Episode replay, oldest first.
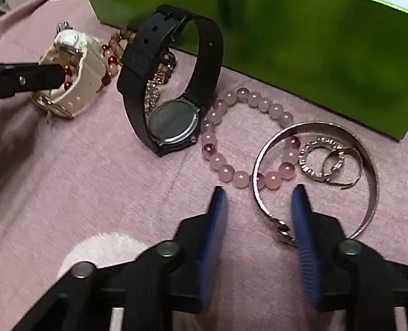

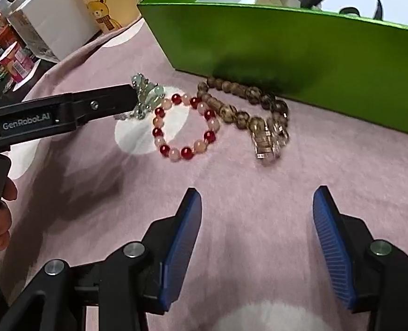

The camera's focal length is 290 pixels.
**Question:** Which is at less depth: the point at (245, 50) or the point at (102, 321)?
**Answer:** point at (102, 321)

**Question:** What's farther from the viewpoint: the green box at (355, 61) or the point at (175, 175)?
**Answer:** point at (175, 175)

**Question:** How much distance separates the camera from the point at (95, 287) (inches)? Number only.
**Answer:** 2.9

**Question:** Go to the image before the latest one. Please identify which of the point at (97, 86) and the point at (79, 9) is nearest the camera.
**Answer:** point at (97, 86)

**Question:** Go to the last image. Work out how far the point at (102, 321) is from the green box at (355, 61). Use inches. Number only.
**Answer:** 5.7

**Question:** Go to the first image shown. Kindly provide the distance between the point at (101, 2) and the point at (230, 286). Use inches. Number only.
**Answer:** 9.2

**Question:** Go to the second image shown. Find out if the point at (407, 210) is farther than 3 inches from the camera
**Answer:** yes

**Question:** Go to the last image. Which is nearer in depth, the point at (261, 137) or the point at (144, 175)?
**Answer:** point at (261, 137)

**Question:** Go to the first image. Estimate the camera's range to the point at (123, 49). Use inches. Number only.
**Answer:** 8.0

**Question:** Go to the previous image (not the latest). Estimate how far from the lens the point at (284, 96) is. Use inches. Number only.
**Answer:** 6.1

